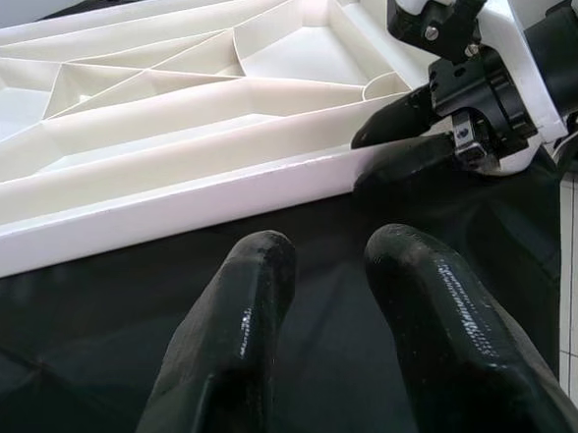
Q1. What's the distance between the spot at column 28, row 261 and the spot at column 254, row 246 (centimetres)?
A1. 20.0

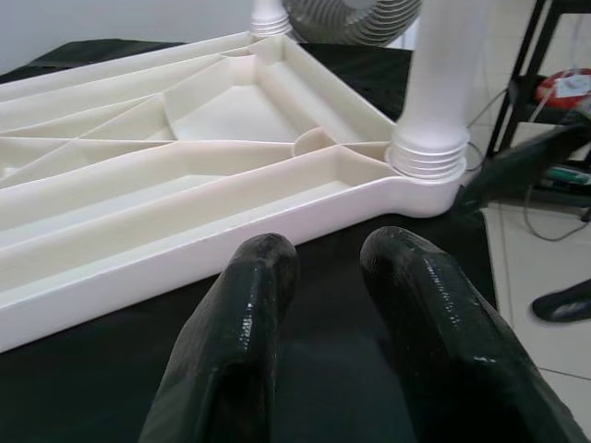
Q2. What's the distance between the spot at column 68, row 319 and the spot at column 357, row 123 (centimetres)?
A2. 24.3

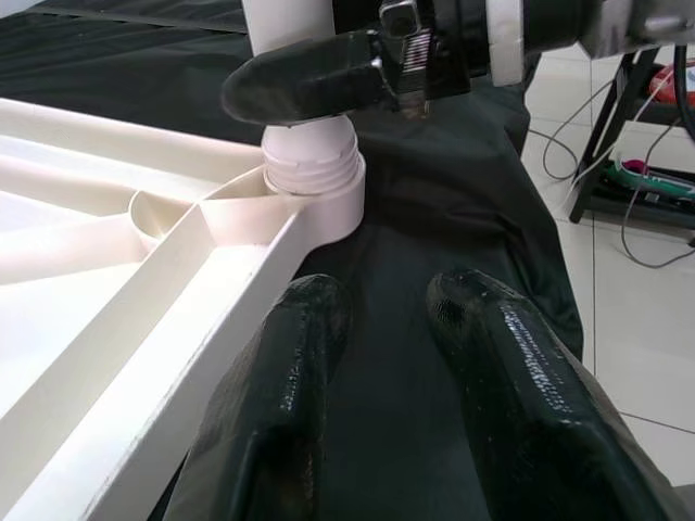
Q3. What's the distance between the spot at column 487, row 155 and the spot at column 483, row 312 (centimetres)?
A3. 23.4

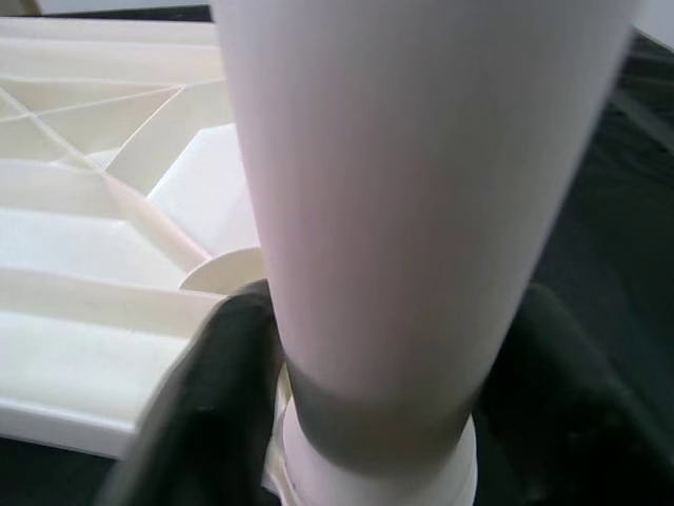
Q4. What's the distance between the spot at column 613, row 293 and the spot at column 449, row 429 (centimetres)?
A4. 18.9

